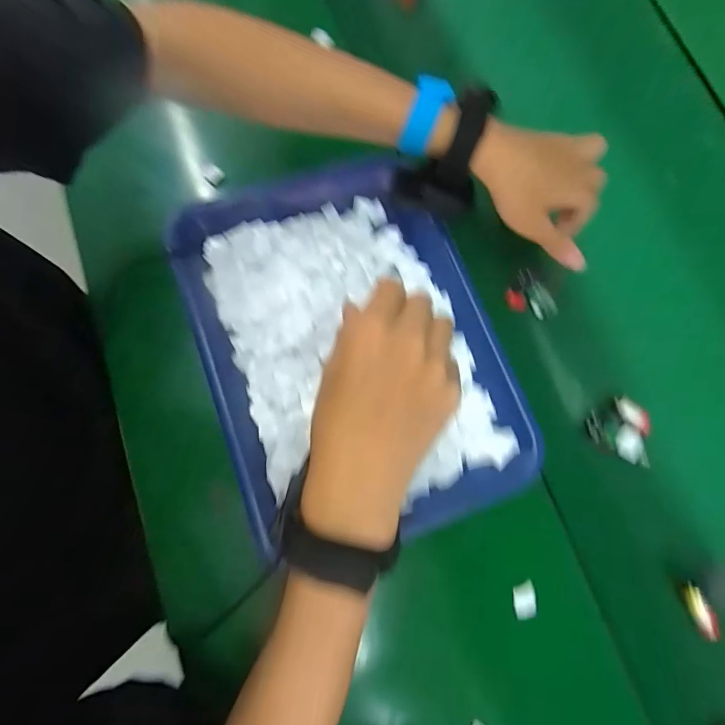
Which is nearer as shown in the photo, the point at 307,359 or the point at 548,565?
the point at 307,359

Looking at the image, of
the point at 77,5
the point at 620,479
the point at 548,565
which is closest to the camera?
the point at 77,5

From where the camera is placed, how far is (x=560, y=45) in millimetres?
798

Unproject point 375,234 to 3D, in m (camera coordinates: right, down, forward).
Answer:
(0.013, -0.131, 0.398)

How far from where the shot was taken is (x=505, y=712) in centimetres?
34.1

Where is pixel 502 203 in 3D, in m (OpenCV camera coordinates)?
(0.114, -0.130, 0.317)

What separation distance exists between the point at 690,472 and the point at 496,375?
522 mm

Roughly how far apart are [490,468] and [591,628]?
0.19 m

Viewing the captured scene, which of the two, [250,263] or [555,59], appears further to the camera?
[555,59]

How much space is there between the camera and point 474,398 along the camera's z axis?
0.37 meters

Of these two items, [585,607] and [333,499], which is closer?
[333,499]

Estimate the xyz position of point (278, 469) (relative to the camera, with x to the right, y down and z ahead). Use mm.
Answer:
(-70, 88, 323)

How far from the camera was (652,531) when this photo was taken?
64.4cm

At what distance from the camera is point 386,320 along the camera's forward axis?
0.689ft

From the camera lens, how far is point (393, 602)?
401mm

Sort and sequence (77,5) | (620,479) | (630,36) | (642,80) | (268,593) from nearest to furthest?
(77,5), (268,593), (620,479), (630,36), (642,80)

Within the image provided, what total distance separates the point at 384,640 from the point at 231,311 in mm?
347

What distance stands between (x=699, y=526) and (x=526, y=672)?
475mm

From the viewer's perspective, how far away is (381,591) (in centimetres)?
40.4

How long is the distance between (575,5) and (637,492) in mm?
881

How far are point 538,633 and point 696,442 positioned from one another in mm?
463

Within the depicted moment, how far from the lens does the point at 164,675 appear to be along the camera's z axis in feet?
0.92

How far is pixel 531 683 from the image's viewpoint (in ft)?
1.16
